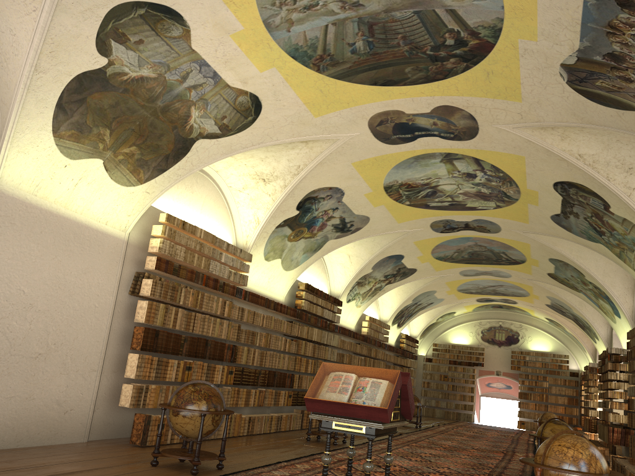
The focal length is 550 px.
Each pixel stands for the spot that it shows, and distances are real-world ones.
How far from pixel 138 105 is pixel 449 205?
421 inches

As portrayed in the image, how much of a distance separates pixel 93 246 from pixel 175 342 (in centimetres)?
287

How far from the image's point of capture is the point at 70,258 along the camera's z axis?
10146mm

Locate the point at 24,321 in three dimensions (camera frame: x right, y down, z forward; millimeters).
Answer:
(-4945, 1232, 9279)

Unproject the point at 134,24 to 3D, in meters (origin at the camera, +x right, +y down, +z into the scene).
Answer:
(-2.82, -3.47, 8.48)

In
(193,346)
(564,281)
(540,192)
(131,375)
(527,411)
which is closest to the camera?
(131,375)

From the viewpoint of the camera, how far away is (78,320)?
10359 millimetres

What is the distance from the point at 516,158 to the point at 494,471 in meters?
7.49

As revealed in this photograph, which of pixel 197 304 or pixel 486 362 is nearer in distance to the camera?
pixel 197 304

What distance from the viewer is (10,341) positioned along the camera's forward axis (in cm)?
905

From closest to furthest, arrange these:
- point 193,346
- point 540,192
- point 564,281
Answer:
point 193,346 < point 540,192 < point 564,281

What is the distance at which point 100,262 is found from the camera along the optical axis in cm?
1083

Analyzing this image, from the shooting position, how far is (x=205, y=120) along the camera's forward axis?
36.1 feet

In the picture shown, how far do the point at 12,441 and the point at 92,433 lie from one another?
6.22ft

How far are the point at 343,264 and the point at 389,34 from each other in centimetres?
1353

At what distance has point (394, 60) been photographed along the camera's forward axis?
10.0 m

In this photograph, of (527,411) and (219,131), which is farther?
(527,411)

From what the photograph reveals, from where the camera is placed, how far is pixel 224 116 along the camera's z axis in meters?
11.1

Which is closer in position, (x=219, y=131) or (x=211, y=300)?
(x=219, y=131)

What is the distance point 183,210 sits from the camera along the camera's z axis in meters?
13.4

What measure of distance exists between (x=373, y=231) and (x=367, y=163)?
517 centimetres

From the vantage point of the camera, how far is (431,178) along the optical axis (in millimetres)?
15393

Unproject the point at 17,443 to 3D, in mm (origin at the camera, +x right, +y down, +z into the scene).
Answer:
(-5022, 3259, 9209)
